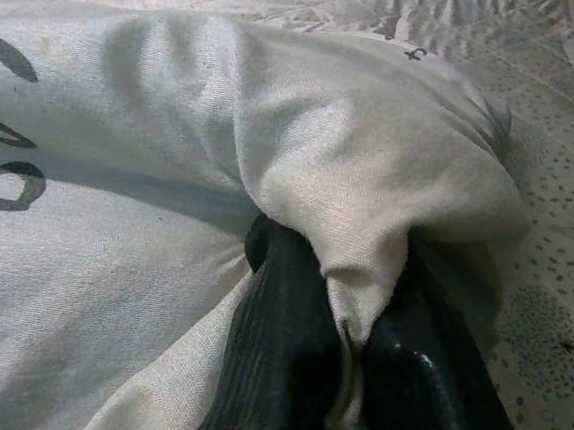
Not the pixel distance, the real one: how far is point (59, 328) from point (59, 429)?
approx. 0.7 in
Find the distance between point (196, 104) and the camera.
approx. 3.1 in
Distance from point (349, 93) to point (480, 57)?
approx. 29.3 in
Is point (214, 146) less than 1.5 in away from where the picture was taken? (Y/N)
N
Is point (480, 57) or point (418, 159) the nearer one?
point (418, 159)
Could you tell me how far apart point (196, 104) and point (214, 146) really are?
approx. 0.3 in
